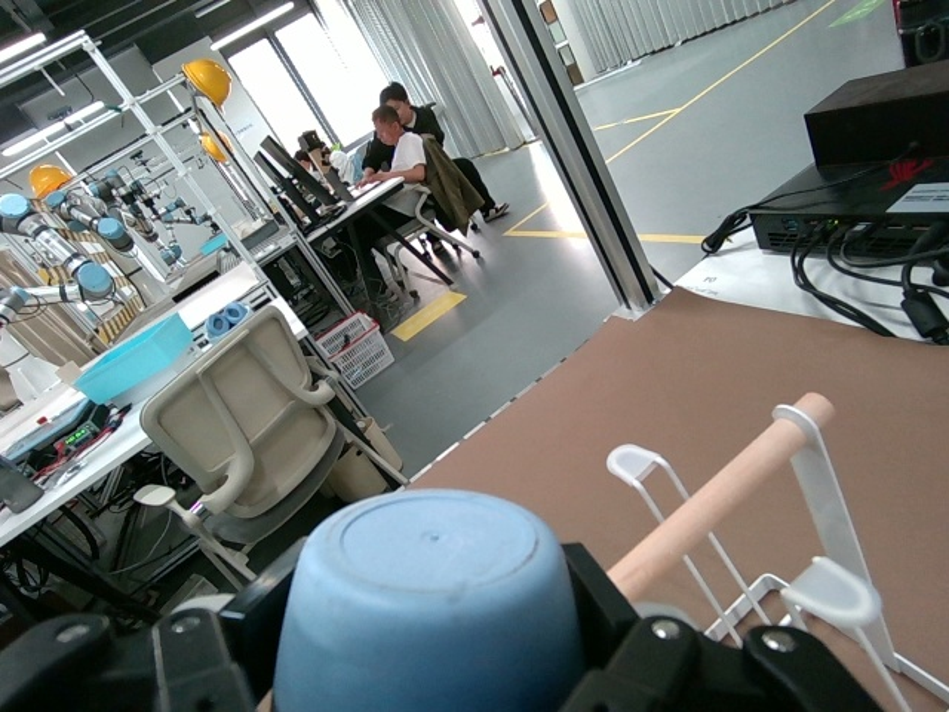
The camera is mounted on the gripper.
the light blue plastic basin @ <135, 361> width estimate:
14cm
